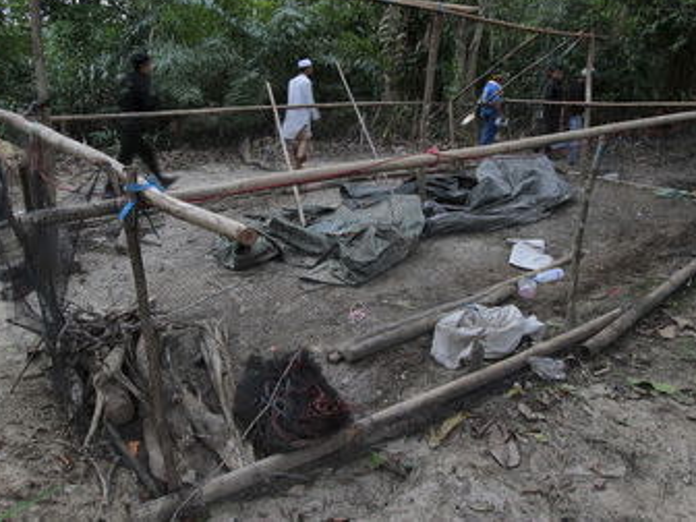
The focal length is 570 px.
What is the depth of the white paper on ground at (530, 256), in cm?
493.4
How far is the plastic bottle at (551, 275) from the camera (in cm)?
439.5
